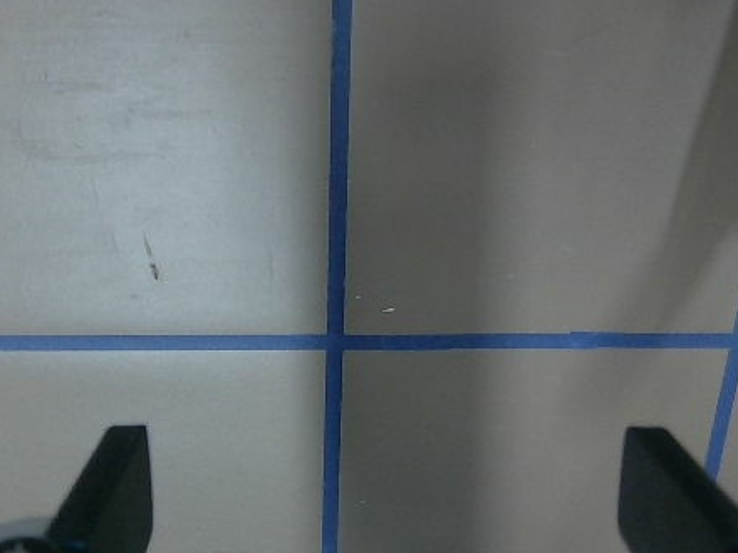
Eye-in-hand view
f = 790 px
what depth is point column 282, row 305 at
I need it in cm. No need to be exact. 44 cm
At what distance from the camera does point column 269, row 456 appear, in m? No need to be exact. 0.48 m
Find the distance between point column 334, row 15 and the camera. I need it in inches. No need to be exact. 15 in
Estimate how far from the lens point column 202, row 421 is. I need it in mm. 466 mm
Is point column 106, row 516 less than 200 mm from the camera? yes
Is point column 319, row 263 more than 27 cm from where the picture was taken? yes
